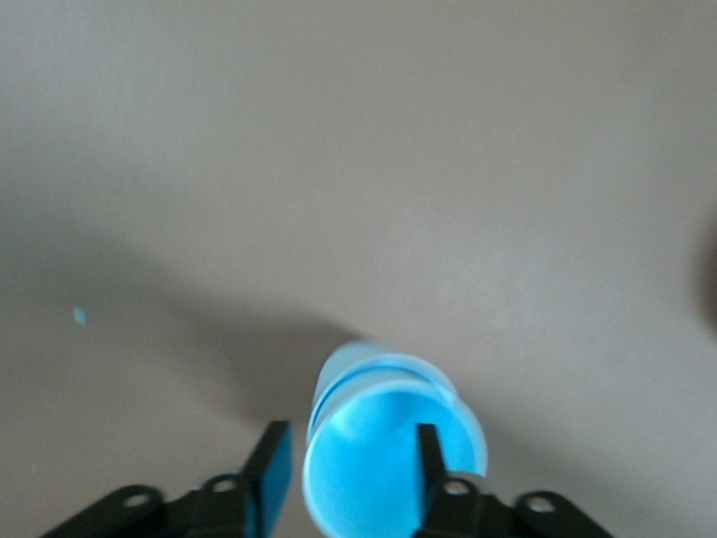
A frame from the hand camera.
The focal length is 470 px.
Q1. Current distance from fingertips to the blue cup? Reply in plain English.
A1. Something like 8.7 centimetres.

